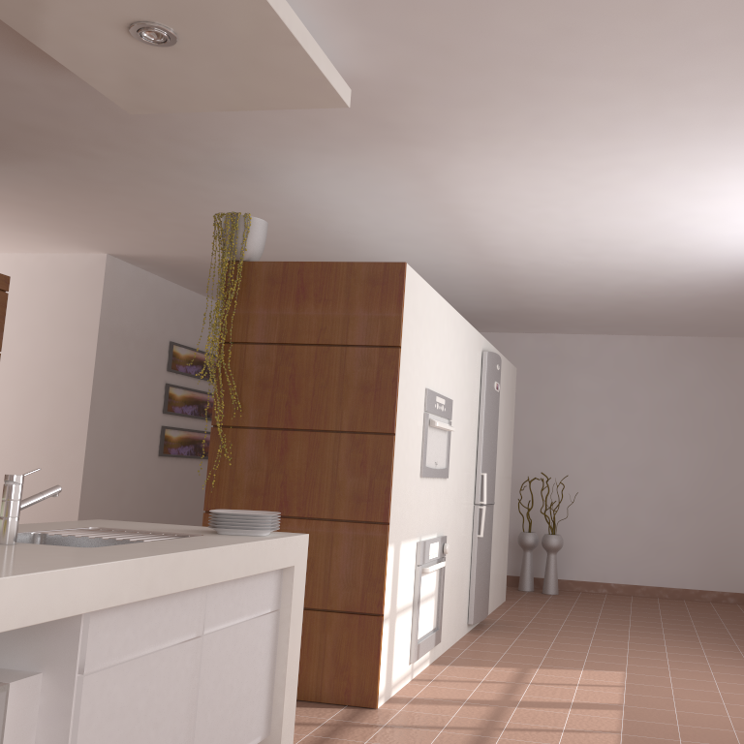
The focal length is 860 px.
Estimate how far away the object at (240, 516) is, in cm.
286.3
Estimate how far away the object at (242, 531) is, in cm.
285.8
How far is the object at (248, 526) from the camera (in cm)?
286.0
